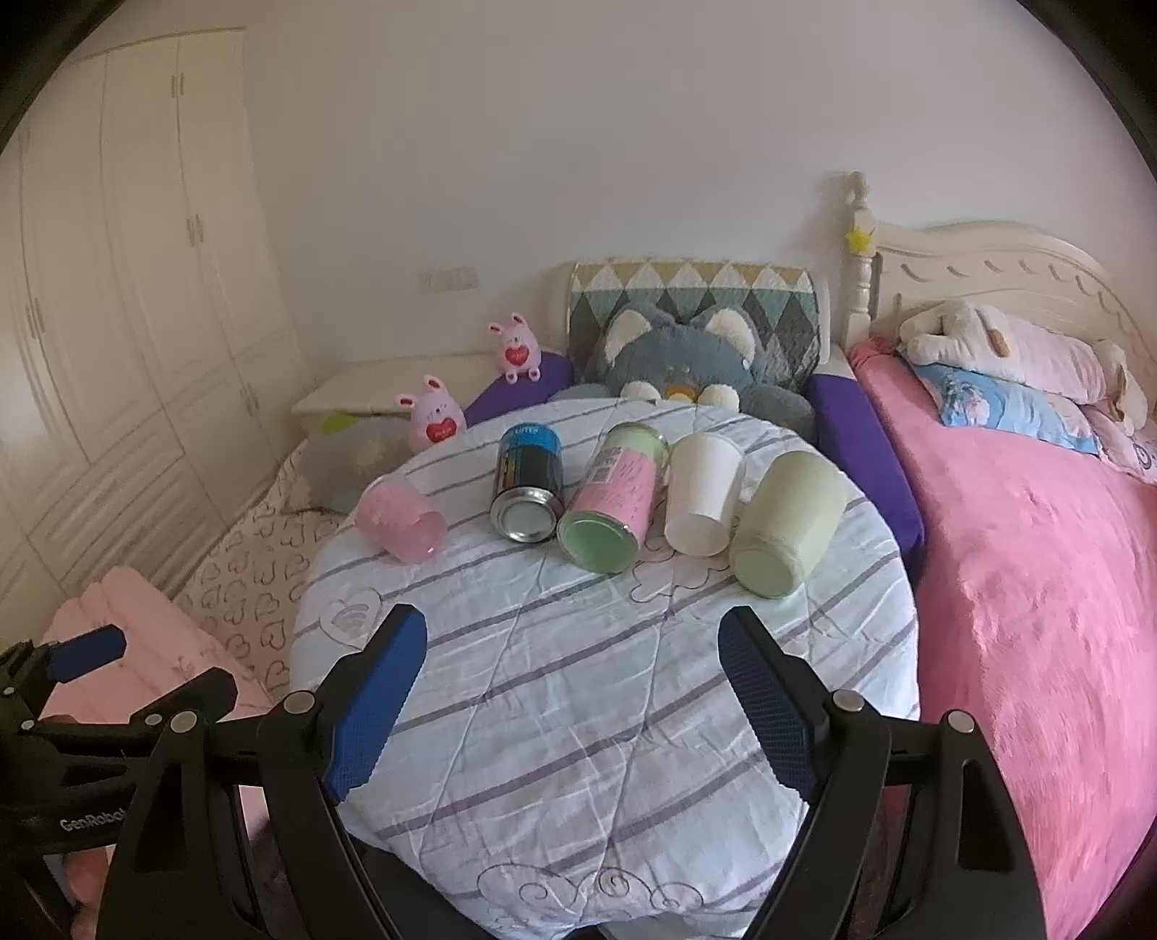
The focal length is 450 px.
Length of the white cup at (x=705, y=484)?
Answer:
~4.1 inches
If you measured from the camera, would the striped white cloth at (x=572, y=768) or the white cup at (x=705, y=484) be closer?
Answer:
The striped white cloth
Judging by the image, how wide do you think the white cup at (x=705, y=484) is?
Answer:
~2.2 inches
